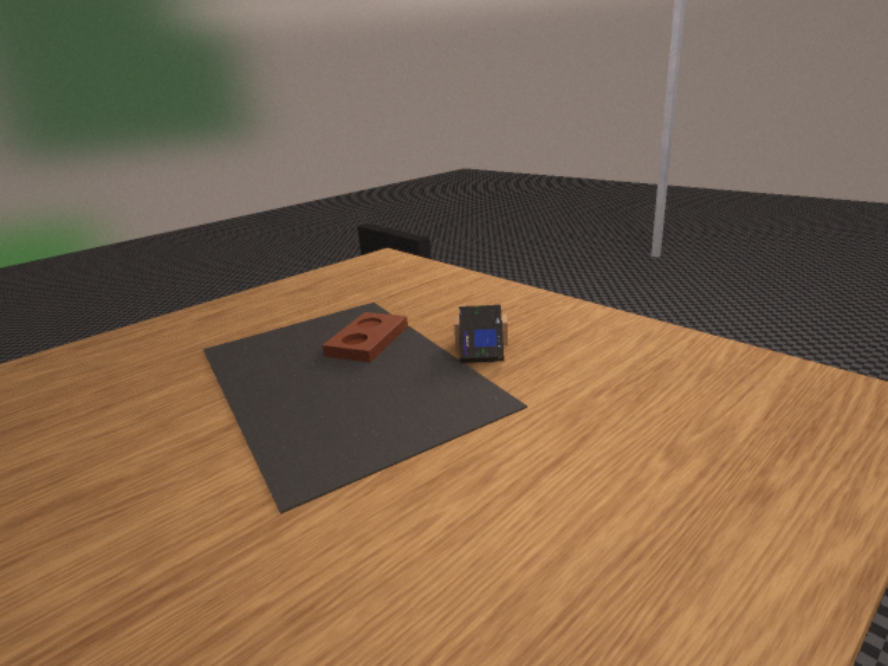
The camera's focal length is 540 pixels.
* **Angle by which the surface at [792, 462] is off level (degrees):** 0
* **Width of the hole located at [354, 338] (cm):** 4
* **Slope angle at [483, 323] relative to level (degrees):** 37
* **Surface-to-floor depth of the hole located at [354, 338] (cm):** 1
